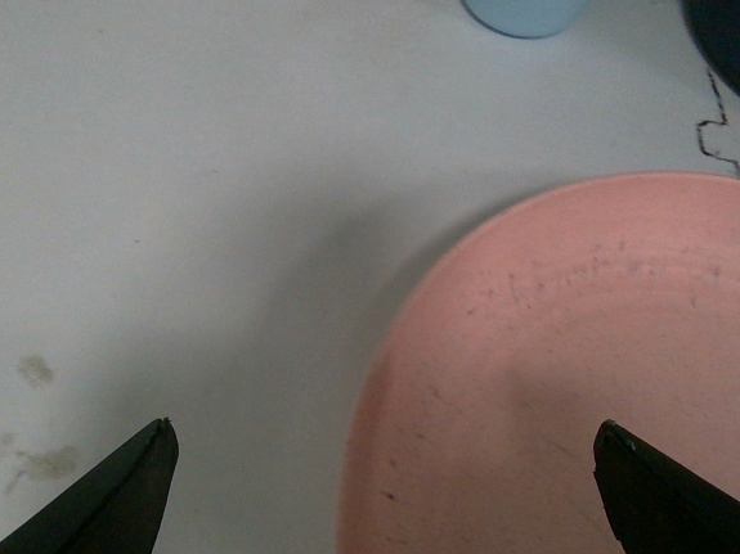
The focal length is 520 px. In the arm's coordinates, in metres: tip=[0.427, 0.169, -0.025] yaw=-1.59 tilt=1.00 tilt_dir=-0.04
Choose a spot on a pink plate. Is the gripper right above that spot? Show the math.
Pink plate: at (560, 400)
Going straight down, the gripper lands at: (354, 461)
Offset right in the image ≈ 0.067 m
Offset up in the image ≈ 0.023 m
Image right, in the arm's axes = (cos(yaw), sin(yaw)) = (cos(-1.59), sin(-1.59)) = (-0.019, -1.000)
Image up, in the arm's axes = (-sin(yaw), cos(yaw)) = (1.000, -0.019)
Move = offset right × image right + offset up × image up = 0.067 × (-0.019, -1.000) + 0.023 × (1.000, -0.019) = (0.022, -0.067) m
Goal = tip + move = (0.427, 0.169) + (0.022, -0.067) = (0.449, 0.102) m
Distance to move = √(0.022² + (-0.067)²) = 0.071 m
Lined up (within 0.02 m)? 0.071 ≥ 0.02, so no
